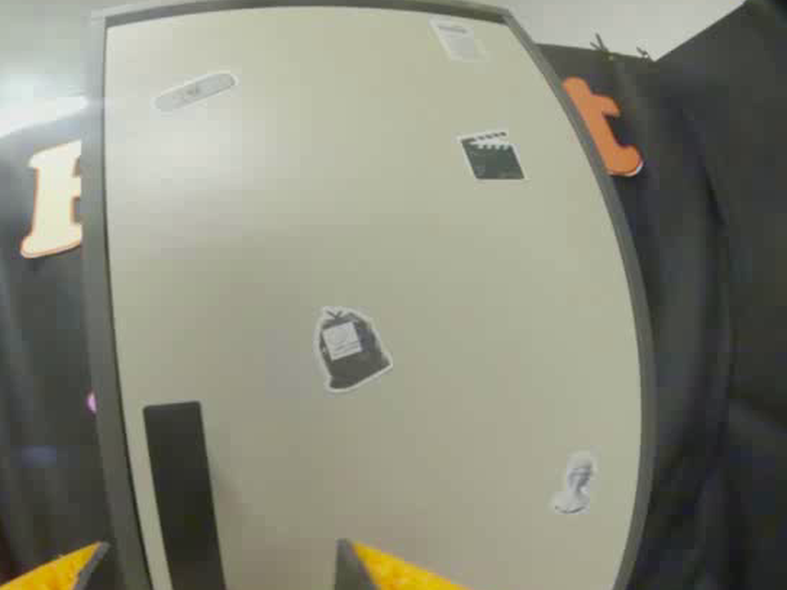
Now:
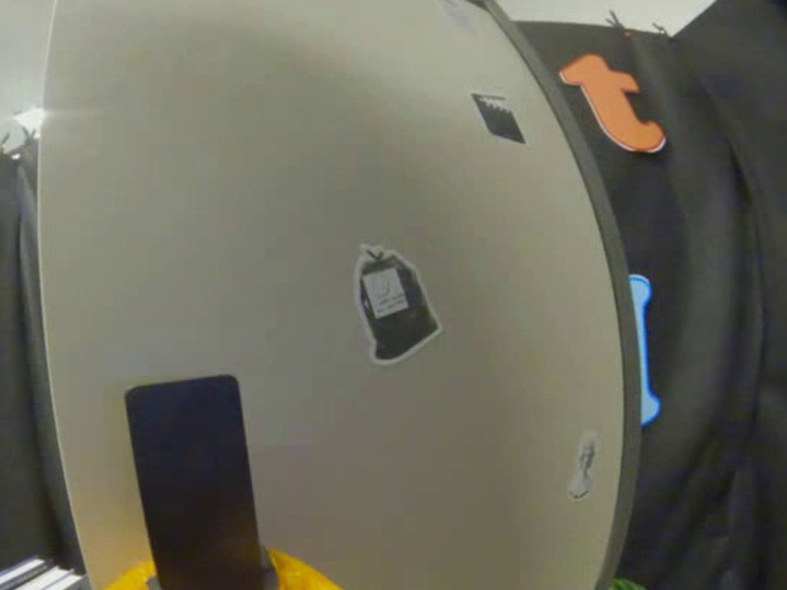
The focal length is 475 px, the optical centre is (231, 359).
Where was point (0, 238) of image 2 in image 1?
out of view
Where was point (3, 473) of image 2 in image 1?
out of view
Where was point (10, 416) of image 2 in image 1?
out of view
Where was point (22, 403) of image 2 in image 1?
out of view
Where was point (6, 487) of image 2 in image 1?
out of view
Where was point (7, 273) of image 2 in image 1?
out of view
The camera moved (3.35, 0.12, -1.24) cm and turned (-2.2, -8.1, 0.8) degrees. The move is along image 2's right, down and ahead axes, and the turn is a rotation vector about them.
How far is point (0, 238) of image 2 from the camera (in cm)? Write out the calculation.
Match in image 1: out of view, so can't triangulate
Depth ≈ 91.7 cm
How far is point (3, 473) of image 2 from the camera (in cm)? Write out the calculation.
Match in image 1: out of view, so can't triangulate
Depth ≈ 84.2 cm
